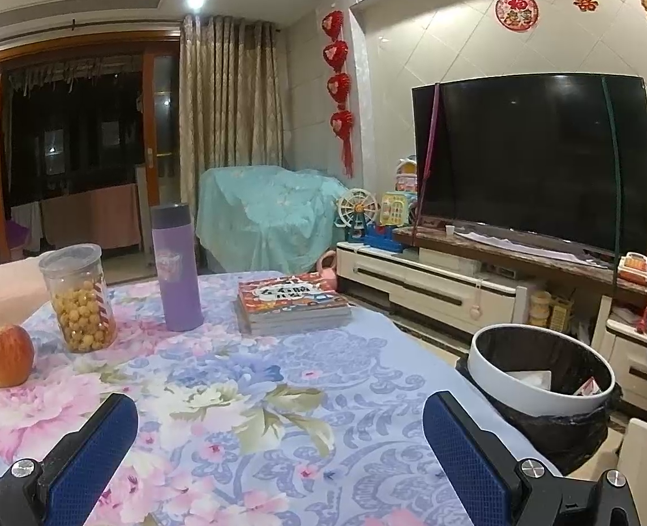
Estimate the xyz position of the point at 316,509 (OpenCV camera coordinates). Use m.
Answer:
(0.000, 0.175, 0.205)

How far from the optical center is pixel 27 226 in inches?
106.12

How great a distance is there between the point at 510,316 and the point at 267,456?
1287 millimetres

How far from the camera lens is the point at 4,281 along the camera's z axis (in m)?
1.243

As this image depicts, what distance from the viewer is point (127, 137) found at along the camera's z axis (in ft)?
9.941

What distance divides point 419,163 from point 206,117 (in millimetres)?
1738

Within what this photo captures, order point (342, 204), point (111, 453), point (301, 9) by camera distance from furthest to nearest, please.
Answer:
point (301, 9) > point (342, 204) > point (111, 453)

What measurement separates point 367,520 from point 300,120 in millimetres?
3040

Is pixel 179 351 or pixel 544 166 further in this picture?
pixel 544 166

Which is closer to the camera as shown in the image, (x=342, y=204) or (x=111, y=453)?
(x=111, y=453)

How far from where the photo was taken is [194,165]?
2.528 metres

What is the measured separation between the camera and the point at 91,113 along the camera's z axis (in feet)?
8.909

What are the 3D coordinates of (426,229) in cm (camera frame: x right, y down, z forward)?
(53.5, -18.0, 175.3)

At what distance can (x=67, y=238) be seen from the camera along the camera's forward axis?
3.040m

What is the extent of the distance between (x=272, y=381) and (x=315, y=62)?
111.34 inches

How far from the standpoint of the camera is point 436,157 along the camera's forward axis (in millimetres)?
1626

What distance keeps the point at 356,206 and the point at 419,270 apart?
0.658 meters

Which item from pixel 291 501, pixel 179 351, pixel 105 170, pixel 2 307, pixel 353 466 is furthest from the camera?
pixel 105 170

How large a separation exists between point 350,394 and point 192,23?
3028mm

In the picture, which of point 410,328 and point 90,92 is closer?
point 410,328

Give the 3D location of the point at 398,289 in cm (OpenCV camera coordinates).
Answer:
(38.4, 12.8, 176.2)

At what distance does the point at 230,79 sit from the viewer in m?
2.549

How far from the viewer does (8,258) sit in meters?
1.881
